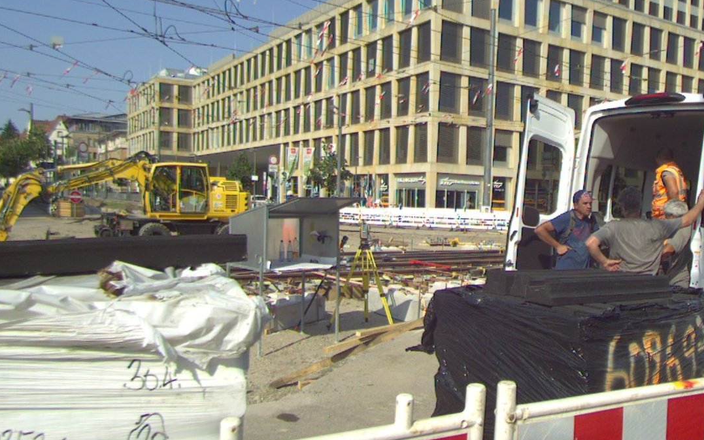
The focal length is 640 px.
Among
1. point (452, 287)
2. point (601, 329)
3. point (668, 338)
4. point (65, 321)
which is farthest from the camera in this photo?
point (452, 287)

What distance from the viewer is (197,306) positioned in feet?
6.05

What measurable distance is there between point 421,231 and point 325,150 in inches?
769

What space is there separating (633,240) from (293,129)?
67579mm

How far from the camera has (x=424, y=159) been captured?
48793mm

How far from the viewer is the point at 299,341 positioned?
9.38 metres

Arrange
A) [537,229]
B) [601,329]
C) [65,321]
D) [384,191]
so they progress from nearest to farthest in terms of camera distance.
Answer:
1. [65,321]
2. [601,329]
3. [537,229]
4. [384,191]

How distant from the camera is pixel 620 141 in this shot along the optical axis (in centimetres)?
749

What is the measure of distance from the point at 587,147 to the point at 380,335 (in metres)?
3.23

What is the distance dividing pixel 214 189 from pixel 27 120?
45.0 metres

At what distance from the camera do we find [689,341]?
232 centimetres

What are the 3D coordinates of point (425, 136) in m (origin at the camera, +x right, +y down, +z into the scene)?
(5.64, -6.06, 48.82)

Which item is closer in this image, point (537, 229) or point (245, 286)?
point (537, 229)

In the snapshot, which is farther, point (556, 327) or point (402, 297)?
point (402, 297)

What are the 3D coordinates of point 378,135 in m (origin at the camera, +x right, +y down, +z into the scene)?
(2.33, -7.04, 56.24)

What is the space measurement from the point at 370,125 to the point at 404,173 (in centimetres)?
673

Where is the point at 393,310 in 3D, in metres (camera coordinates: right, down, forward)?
(0.75, 1.53, 11.28)

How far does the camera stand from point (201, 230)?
83.3ft

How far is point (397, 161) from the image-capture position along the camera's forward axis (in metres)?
52.3

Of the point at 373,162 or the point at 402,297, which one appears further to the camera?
the point at 373,162

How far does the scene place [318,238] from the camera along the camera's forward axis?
9.63 m

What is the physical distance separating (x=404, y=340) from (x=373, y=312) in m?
4.35

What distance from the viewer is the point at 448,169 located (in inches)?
1977
